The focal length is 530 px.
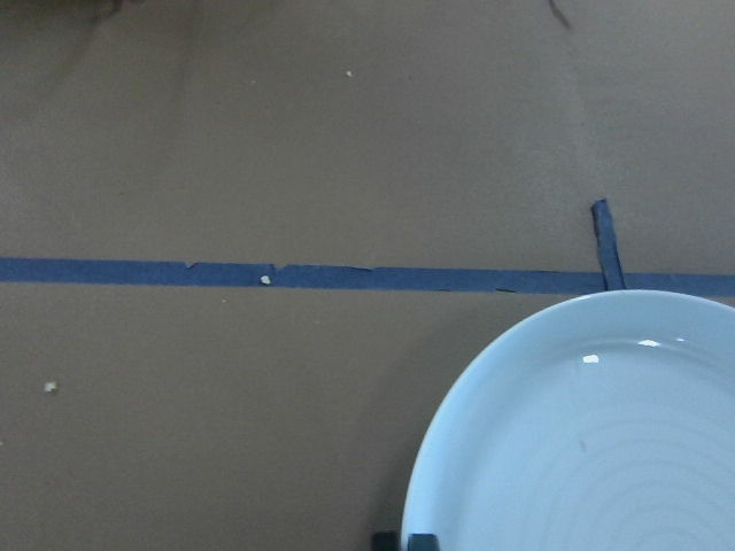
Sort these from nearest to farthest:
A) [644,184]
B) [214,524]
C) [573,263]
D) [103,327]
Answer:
[214,524] → [103,327] → [573,263] → [644,184]

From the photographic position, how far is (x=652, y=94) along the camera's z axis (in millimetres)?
268

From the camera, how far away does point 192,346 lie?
0.620 feet

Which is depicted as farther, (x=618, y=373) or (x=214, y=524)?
(x=618, y=373)

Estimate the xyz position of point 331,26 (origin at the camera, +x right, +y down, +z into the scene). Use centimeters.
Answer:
(-1.8, -12.5, 26.4)

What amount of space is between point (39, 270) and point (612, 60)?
281 millimetres

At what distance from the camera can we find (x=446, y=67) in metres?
0.26

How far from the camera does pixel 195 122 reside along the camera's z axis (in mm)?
231

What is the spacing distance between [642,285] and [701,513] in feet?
0.28

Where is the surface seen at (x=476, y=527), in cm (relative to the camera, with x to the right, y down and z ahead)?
(3.4, 7.8, 16.8)

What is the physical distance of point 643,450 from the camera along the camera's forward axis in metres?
0.18

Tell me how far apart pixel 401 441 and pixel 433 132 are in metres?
0.14

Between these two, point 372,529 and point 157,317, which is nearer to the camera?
point 372,529

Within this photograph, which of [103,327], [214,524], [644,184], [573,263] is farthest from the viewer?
[644,184]

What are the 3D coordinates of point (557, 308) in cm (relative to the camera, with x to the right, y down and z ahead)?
(6.5, 1.0, 18.3)

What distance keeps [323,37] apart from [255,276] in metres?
0.13

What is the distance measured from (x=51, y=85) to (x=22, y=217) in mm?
67

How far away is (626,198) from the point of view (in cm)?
23.8

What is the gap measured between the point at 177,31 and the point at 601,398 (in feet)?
0.80

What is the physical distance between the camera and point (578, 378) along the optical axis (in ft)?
0.62

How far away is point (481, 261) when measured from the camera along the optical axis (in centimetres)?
21.6

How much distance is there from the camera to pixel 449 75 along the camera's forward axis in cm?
25.8

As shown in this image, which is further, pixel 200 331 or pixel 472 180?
pixel 472 180
